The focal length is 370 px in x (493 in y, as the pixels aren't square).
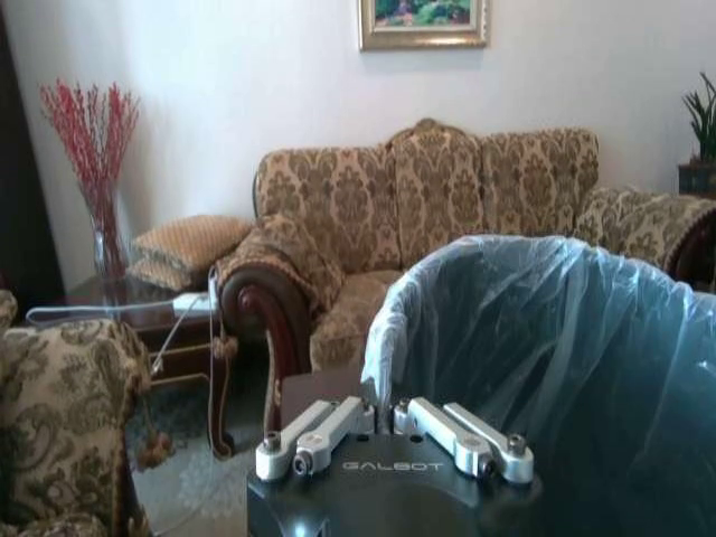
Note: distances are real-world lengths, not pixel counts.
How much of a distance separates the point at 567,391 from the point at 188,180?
7.359 ft

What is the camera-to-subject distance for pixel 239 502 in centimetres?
139.4

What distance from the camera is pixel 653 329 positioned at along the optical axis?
0.936 feet

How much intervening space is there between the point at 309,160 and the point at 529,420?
5.885ft

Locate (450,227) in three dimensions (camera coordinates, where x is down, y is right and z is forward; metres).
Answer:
(-0.187, 0.495, 2.086)

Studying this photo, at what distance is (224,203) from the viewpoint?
219.7cm

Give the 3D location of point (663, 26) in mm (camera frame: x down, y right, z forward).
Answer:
(-1263, 2066, 2504)

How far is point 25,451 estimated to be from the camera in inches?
30.41

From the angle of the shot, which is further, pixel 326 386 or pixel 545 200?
pixel 545 200

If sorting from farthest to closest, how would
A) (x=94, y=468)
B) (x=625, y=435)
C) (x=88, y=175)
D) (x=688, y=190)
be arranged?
(x=688, y=190) → (x=88, y=175) → (x=94, y=468) → (x=625, y=435)

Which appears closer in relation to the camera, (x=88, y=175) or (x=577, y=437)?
(x=577, y=437)

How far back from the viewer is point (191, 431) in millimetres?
1738

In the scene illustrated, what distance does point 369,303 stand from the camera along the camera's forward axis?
157.6 centimetres

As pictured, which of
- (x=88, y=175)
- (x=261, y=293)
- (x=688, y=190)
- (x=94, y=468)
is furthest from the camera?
(x=688, y=190)

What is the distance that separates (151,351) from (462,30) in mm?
2184

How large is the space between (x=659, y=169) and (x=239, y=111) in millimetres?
2977

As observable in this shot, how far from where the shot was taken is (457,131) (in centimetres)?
217.7

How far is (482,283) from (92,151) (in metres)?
2.24

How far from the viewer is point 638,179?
2.65m

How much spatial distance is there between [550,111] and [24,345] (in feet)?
9.19

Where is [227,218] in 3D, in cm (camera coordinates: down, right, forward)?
(-21.3, -73.5, 196.7)

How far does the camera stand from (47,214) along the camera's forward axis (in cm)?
204.5

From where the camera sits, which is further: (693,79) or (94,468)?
(693,79)
